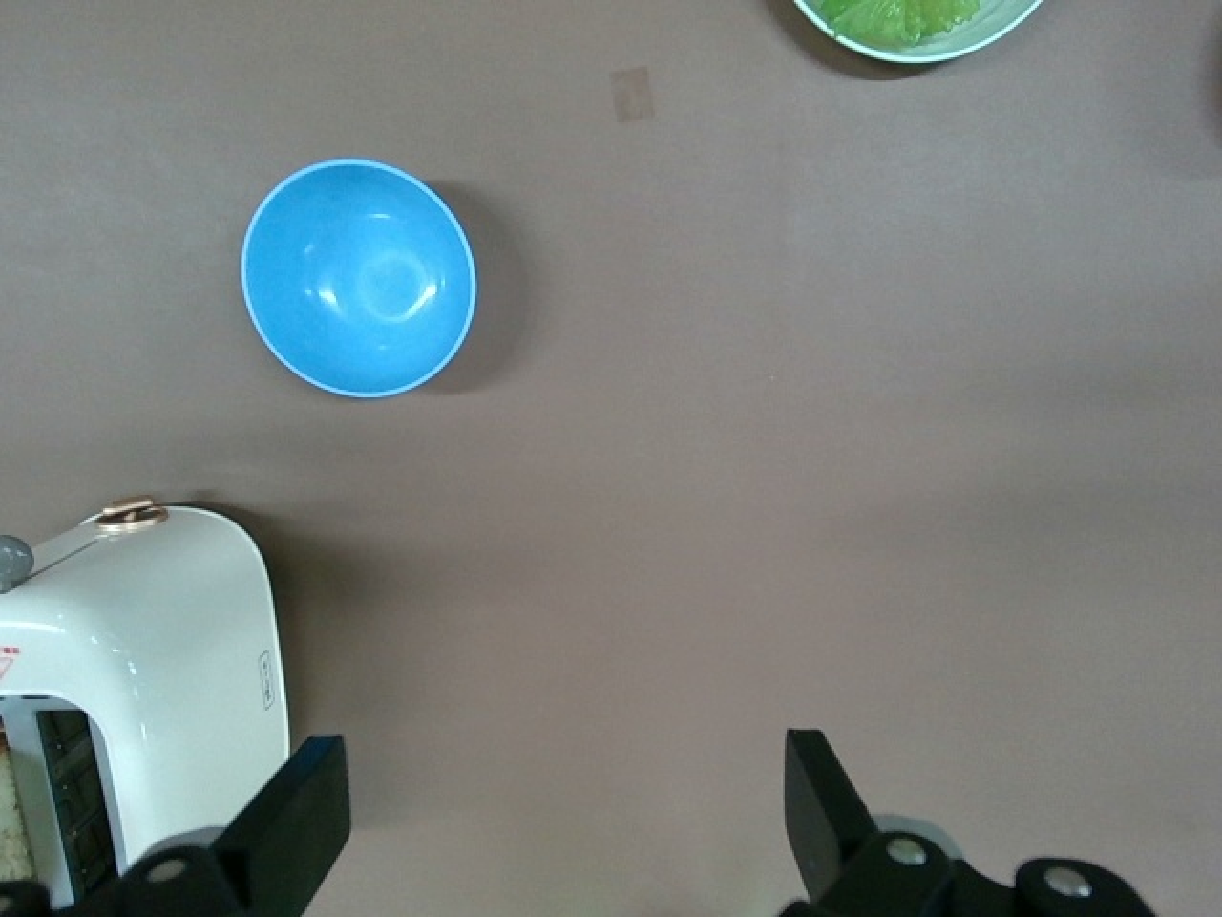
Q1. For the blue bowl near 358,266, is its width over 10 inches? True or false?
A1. False

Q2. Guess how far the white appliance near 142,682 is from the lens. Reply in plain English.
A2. It's about 15.0 inches away.

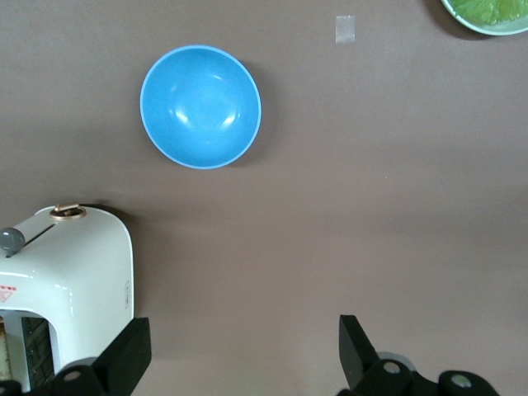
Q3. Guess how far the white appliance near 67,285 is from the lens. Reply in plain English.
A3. It's about 12.4 inches away.

